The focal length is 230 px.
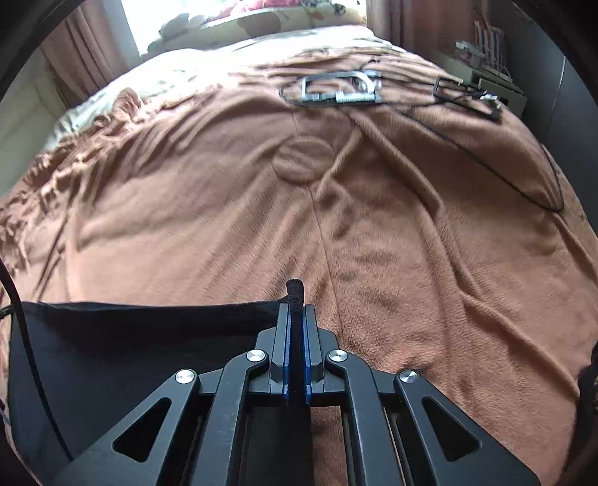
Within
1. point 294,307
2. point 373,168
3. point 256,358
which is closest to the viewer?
point 256,358

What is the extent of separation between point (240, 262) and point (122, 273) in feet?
0.415

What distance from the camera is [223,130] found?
0.804 feet

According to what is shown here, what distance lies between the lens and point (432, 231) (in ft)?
0.568

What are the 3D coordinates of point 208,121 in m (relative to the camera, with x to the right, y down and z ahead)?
(-0.111, -0.168, 0.255)

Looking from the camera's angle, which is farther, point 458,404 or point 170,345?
point 170,345

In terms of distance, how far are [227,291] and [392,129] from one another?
0.756 feet

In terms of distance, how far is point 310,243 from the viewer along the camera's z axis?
182 mm

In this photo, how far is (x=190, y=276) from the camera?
178mm

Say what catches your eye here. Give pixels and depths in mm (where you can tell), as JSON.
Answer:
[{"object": "low shelf", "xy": [482, 71]}, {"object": "black cable", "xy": [468, 152]}, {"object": "brown blanket", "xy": [411, 243], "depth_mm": 172}]

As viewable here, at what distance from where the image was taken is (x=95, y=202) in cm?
21.8

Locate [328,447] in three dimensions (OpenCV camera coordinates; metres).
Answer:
(0.019, 0.111, 0.102)

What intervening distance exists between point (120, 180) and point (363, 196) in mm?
286

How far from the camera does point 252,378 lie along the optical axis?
0.073 meters

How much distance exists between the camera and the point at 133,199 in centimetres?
22.3

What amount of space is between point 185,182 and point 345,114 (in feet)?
0.640

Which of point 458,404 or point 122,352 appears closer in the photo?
point 458,404

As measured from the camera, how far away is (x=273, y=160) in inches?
8.82
